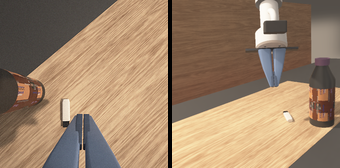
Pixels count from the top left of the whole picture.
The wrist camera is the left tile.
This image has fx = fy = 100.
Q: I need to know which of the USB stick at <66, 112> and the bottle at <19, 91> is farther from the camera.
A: the USB stick
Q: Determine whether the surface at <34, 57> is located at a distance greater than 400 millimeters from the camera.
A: no
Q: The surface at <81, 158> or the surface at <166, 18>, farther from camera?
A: the surface at <166, 18>
